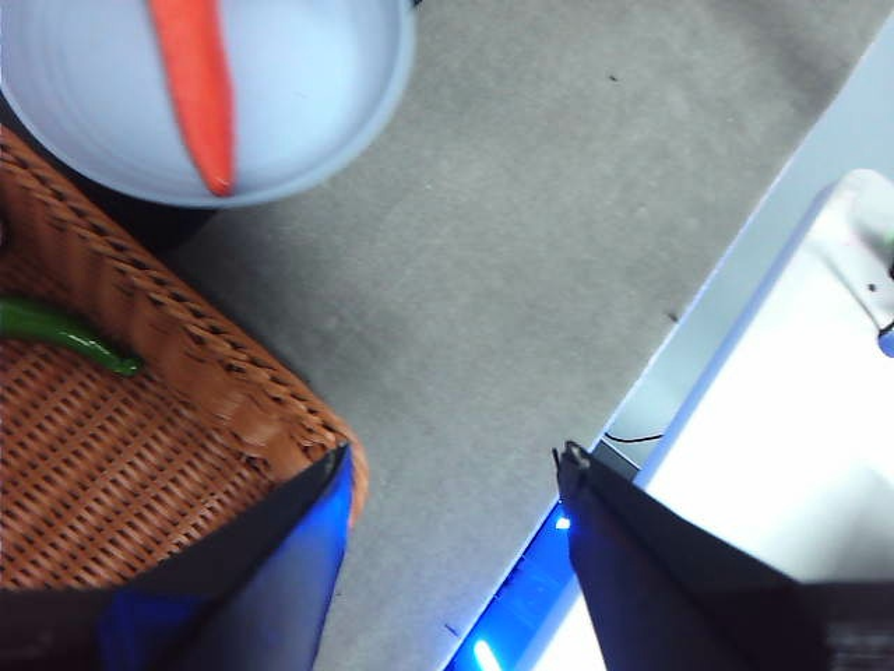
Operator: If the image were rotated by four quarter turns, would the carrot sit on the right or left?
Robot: left
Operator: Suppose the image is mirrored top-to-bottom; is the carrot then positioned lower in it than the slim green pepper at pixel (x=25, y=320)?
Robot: yes
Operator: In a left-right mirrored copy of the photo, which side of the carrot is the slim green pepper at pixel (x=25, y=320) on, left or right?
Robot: right
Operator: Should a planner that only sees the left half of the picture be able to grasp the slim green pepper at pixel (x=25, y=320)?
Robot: yes
